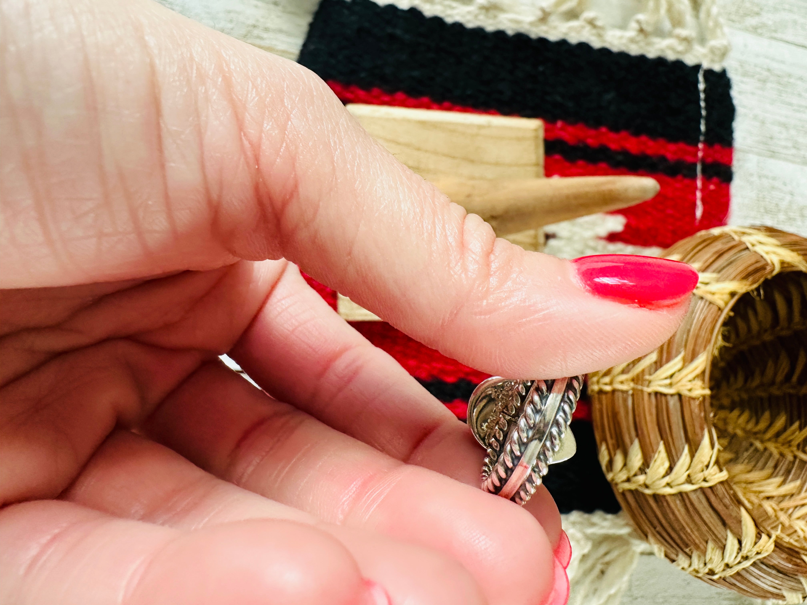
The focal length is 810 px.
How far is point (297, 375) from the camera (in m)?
0.179
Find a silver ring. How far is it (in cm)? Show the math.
Pixel: (523, 431)
Endpoints: (500, 495), (541, 381)
Size in the image = sqrt((541 - 500)^2 + (495 - 381)^2) = 121 px
Actual size: about 2.2 cm
Distance = focal length * actual size / size in the image = 810 * 2.2 / 121 = 14.7 cm
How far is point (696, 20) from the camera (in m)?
0.250
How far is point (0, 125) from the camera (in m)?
0.127
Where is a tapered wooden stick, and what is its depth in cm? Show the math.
Pixel: (543, 197)
Endpoints: (440, 189), (658, 191)
Size in the image = sqrt((658 - 440)^2 + (191 - 189)^2) = 218 px
Actual size: about 5.6 cm
Distance = focal length * actual size / size in the image = 810 * 5.6 / 218 = 20.8 cm
